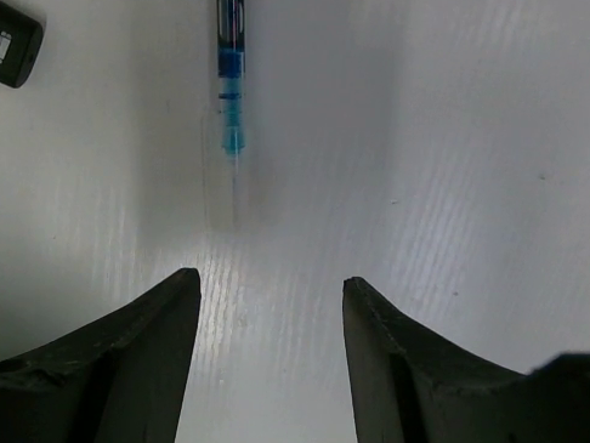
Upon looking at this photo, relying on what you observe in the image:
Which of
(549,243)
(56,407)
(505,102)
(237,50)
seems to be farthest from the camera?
(549,243)

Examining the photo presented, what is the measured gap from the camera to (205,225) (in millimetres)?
189

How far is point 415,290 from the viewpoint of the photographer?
0.681 ft

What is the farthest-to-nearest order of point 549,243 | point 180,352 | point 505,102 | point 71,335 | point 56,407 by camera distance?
point 549,243 > point 505,102 > point 180,352 > point 71,335 > point 56,407

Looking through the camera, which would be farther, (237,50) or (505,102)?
(505,102)

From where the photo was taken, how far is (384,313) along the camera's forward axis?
0.346ft

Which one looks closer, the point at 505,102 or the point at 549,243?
the point at 505,102

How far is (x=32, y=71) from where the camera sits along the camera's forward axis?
165 mm

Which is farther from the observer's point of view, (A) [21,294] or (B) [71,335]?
(A) [21,294]

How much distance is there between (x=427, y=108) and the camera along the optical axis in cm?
18.4

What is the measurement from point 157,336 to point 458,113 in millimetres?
141

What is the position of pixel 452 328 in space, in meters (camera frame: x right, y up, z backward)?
(0.071, -0.048, -0.215)

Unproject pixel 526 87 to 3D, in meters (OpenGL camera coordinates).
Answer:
(0.089, 0.052, -0.185)

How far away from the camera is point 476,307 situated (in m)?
0.213

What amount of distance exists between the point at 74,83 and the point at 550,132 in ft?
0.600

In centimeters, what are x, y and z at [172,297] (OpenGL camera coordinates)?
(-3.0, -1.9, -11.7)

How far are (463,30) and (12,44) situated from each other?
0.510 feet

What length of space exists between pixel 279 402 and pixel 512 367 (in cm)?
11.2

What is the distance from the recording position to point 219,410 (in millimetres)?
216

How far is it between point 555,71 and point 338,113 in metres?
0.086

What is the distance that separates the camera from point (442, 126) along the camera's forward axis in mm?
187

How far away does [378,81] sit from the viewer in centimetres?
17.9

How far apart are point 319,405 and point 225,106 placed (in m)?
0.142
